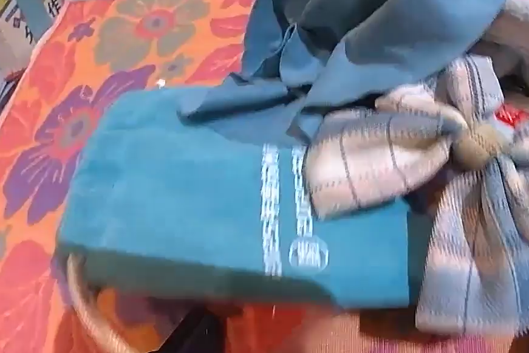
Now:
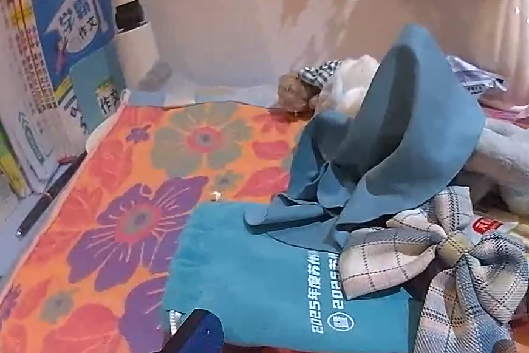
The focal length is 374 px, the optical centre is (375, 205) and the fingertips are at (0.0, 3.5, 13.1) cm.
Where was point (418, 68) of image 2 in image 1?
out of view
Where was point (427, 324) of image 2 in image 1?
[438, 260]
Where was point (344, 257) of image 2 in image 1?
[314, 155]
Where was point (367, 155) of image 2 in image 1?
[347, 13]
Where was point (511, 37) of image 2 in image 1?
out of view
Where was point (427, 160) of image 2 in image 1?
[438, 14]
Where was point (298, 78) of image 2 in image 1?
out of view
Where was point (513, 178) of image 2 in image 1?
out of view
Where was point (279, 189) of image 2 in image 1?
[234, 68]
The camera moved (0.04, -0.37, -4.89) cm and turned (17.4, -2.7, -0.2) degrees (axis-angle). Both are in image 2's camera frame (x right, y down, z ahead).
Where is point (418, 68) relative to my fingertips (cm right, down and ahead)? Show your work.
In image 1: out of view, so can't triangulate
Depth by eye ≈ 14.3 cm
Right of the camera ≈ 1.7 cm
Down from the camera ≈ -5.5 cm
From the fingertips = (right, down, depth) − fingertips = (1.7, -5.5, 14.3) − (0.0, 3.5, 13.1) = (1.7, -9.0, 1.2) cm
If I closed now, would that point be between the fingertips? no
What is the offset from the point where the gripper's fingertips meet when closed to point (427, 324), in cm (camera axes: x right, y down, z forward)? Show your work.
In image 1: (438, 260)
Lens distortion: small
Corrected for the turn = (438, 260) rotated by (-17.4, 2.7, 0.2) degrees = (463, 387)
Parallax in y = 387 − 324 = 63 px
Pixels from centre = 387 − 205 = 182 px
Depth = (focal length × move down − pixels from centre × move ahead) ÷ parallax = (374 × (-0.37) − 182 × (-4.89)) ÷ 63 = (-138.38 − (-889.98)) ÷ 63 = 751.6 ÷ 63 = 11.9 cm
Right of the camera = (x − centre x) × depth ÷ focal length = (427 − 375) × 11.9 ÷ 374 = 1.7 cm
Down from the camera = (y − centre y) × depth ÷ focal length = (324 − 205) × 11.9 ÷ 374 = 3.8 cm
From the fingertips = (right, down, depth) − fingertips = (1.7, 3.8, 11.9) − (0.0, 3.5, 13.1) = (1.7, 0.3, -1.2) cm
If I closed now, would that point be between the fingertips? yes
